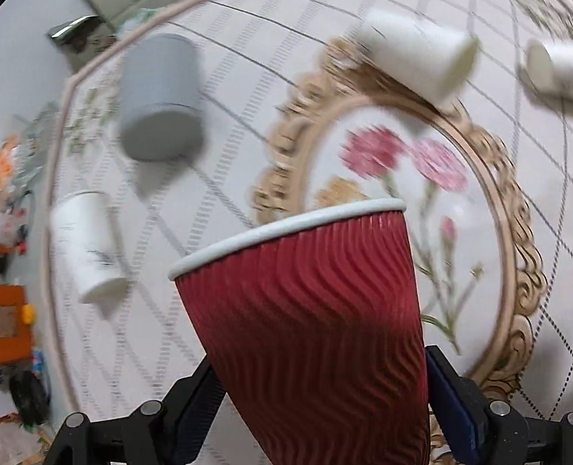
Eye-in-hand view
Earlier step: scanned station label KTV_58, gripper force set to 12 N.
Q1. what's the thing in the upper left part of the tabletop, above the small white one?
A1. It's a grey cup-shaped object, out of focus.

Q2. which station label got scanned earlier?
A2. KTV_58

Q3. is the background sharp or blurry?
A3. blurry, especially toward the edges

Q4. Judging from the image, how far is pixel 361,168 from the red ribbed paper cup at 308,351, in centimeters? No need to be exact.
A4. 18

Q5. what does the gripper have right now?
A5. a dark red ribbed cup

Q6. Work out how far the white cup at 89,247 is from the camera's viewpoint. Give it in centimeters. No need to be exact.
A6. 22

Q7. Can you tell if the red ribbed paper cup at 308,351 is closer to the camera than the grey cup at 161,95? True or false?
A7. True

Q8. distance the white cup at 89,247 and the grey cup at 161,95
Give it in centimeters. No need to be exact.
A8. 14

